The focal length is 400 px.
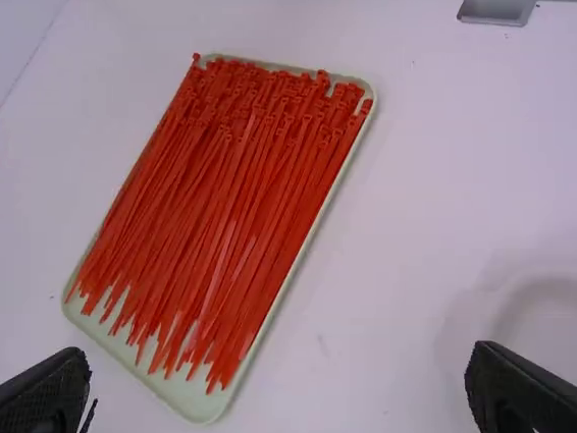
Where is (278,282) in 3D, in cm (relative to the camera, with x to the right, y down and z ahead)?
(-0.9, 6.2, 37.6)

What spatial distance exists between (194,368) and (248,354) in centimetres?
6.1

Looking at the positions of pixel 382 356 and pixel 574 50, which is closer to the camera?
pixel 382 356

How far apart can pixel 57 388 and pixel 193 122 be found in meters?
0.44

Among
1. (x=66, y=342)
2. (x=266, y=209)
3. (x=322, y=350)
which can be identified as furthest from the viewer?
(x=66, y=342)

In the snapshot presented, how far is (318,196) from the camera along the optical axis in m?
0.39

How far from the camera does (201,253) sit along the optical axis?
1.372 feet

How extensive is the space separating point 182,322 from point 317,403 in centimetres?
15.5

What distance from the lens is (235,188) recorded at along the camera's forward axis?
1.400 feet

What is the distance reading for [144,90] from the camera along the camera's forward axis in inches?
22.22

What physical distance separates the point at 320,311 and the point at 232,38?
0.38 metres

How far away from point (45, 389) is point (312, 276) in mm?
306

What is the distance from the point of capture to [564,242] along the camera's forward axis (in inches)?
12.08

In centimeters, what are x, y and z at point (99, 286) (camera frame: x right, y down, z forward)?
(-22.4, 8.3, 46.4)

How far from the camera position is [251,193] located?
417 mm

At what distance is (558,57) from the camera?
0.36 metres

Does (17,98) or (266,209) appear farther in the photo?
(17,98)

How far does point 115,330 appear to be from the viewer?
1.426ft

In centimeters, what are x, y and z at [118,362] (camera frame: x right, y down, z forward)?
(-18.1, 15.6, 41.8)

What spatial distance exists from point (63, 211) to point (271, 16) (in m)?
0.38

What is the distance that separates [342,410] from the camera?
0.32 metres

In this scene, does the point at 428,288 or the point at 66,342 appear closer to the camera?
the point at 428,288

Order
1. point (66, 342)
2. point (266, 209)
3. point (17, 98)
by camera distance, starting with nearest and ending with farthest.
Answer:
point (266, 209)
point (66, 342)
point (17, 98)
